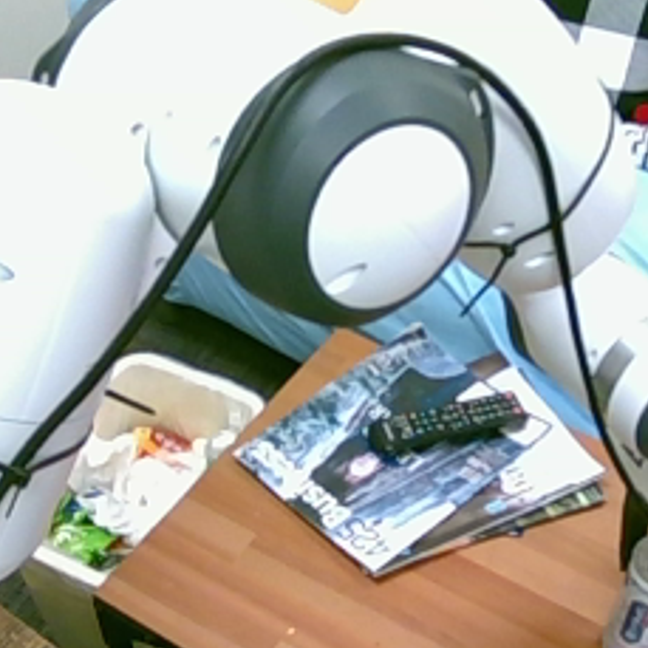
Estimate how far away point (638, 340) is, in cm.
71.3
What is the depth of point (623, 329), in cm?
72.3
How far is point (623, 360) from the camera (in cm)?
71.4
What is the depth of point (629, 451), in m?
0.927
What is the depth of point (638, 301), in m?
0.735
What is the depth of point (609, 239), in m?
0.545
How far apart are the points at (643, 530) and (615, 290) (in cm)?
28.5
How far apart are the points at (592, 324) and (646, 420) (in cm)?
7.7
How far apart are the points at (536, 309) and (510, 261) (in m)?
0.227
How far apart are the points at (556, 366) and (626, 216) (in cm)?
23.1
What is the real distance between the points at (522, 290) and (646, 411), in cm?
17.8
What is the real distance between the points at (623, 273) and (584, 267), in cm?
22.8
